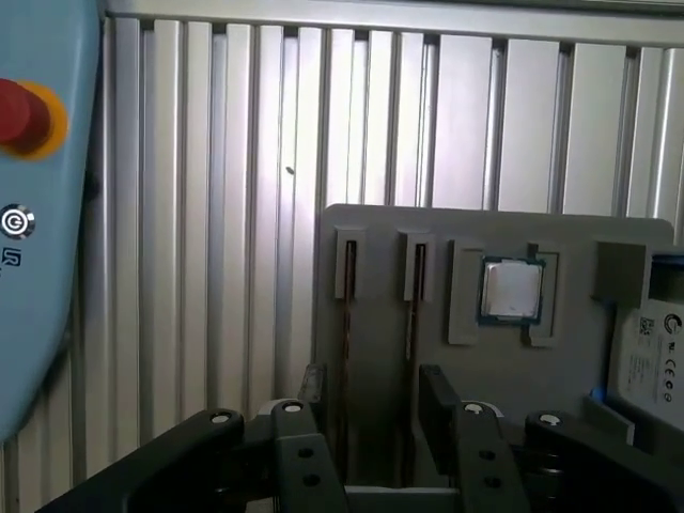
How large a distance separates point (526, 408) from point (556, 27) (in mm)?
222

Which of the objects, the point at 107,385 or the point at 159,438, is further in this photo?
the point at 107,385

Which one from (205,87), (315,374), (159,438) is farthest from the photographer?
(205,87)

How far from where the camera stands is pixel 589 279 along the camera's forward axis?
0.244 m

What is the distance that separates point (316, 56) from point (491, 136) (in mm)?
110

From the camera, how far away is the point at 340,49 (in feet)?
0.777

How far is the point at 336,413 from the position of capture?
9.51 inches

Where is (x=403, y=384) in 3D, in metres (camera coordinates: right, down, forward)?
(0.035, 0.071, 0.246)

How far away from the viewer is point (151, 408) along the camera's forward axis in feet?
0.823

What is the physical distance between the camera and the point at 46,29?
200 millimetres

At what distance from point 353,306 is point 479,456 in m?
0.158

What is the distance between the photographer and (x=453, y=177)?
245mm

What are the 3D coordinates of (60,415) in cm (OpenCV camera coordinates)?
(-16.9, 9.2, 24.9)

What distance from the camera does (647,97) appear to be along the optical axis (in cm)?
24.4

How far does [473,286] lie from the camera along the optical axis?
0.234m

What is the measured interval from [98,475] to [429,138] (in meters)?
0.219

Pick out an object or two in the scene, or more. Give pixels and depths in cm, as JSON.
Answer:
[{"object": "blue teach pendant", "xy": [44, 267], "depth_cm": 21.0}, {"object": "inner ram stick", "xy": [410, 342], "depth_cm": 24.2}, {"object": "outer ram stick", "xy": [346, 342], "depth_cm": 24.1}]

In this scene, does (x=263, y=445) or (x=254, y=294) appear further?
(x=254, y=294)
